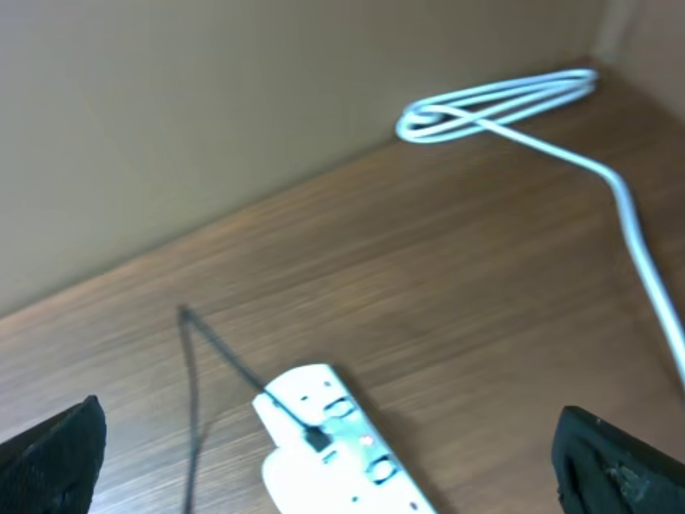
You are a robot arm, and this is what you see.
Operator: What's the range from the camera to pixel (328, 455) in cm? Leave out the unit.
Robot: 30.9
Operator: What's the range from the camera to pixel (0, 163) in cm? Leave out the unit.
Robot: 38.1
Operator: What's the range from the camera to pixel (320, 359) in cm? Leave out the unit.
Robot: 41.0
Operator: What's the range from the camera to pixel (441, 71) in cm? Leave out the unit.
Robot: 48.1
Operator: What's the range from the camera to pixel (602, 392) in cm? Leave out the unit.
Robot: 35.2
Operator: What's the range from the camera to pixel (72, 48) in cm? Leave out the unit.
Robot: 33.6
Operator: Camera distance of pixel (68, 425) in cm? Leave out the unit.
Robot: 8.1
